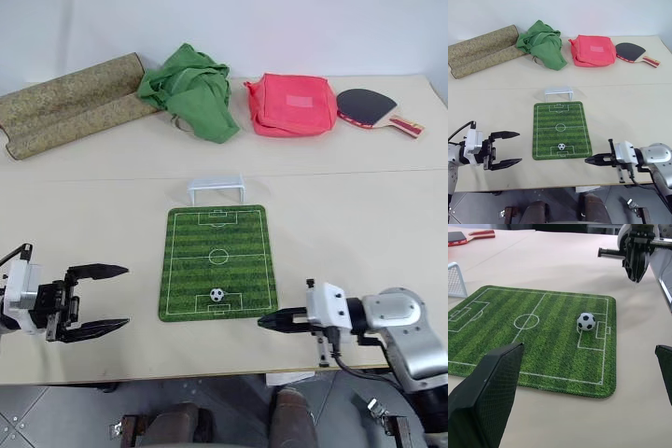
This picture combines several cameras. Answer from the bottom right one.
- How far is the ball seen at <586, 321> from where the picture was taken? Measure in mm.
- Maybe 236 mm.
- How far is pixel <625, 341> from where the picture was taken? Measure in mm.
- Maybe 232 mm.
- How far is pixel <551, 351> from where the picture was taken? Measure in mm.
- Maybe 218 mm.
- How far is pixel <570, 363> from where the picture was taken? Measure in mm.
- Maybe 203 mm.
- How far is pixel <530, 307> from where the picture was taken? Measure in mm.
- Maybe 296 mm.
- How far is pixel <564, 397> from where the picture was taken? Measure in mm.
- Maybe 176 mm.
